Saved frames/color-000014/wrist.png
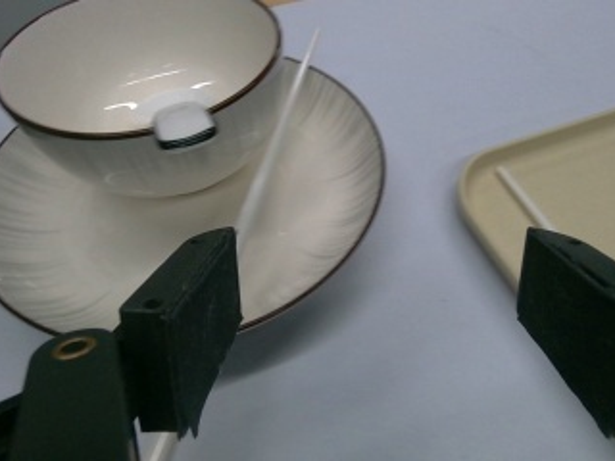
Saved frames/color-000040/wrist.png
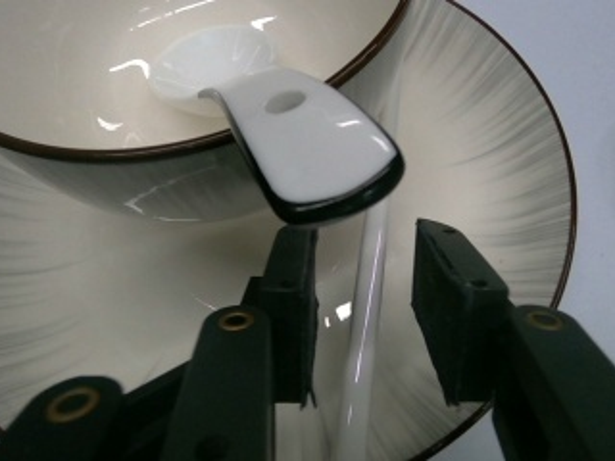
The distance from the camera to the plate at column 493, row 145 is 13.3cm.
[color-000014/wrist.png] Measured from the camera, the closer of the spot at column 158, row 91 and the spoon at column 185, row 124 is the spoon at column 185, row 124.
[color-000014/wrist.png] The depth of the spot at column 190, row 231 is 20.3cm.
